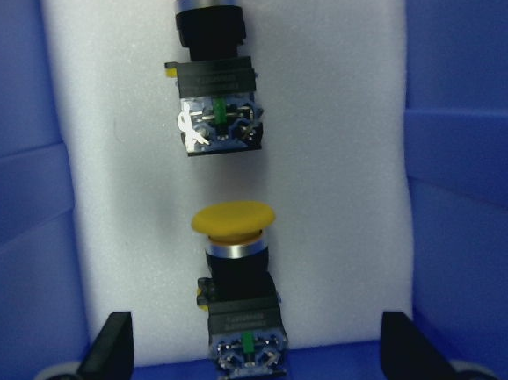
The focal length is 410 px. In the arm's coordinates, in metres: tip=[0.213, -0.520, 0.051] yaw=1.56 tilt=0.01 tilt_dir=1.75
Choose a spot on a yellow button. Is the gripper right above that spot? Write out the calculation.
Yellow button: pixel (236, 286)
Spot straight below the gripper: (256, 297)
Error right in the picture ≈ -0.008 m
Error up in the picture ≈ 0.004 m
Picture right, in the arm's axes = (cos(yaw), sin(yaw)) = (cos(1.56), sin(1.56)) = (0.011, 1.000)
Picture up, in the arm's axes = (-sin(yaw), cos(yaw)) = (-1.000, 0.011)
Move = error right · picture right + error up · picture up = -0.008 · (0.011, 1.000) + 0.004 · (-1.000, 0.011) = (-0.004, -0.008) m
Target = tip + move = (0.213, -0.520) + (-0.004, -0.008) = (0.209, -0.528) m
Length of the move = √((-0.004)² + (-0.008)²) = 0.009 m
Lined up (within 0.02 m)? 0.009 < 0.02, so yes
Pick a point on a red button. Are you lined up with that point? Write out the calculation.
Red button: pixel (209, 59)
Spot straight below the gripper: (256, 297)
Error right in the picture ≈ -0.018 m
Error up in the picture ≈ 0.104 m
Picture right, in the arm's axes = (cos(yaw), sin(yaw)) = (cos(1.56), sin(1.56)) = (0.011, 1.000)
Picture up, in the arm's axes = (-sin(yaw), cos(yaw)) = (-1.000, 0.011)
Move = error right · picture right + error up · picture up = -0.018 · (0.011, 1.000) + 0.104 · (-1.000, 0.011) = (-0.104, -0.017) m
Target = tip + move = (0.213, -0.520) + (-0.104, -0.017) = (0.109, -0.537) m
Length of the move = √((-0.104)² + (-0.017)²) = 0.105 m
Lined up (within 0.02 m)? 0.105 ≥ 0.02, so no
